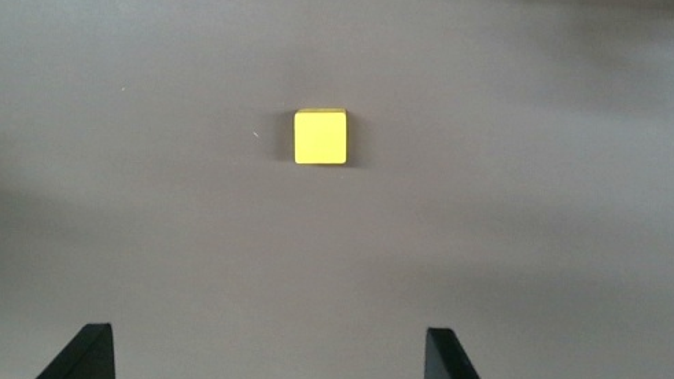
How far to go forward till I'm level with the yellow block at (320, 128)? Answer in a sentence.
Ignoring sideways offset, the yellow block at (320, 128) is ahead of the fingertips along the gripper's axis by 35.5 centimetres.
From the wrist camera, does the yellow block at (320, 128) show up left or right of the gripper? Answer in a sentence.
Compared with the jaws, the yellow block at (320, 128) is off to the right.
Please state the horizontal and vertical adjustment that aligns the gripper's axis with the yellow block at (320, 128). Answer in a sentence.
Aligning the claw with the yellow block at (320, 128) in the gripper's frame takes 2.5 centimetres to the right and 3.8 centimetres up.
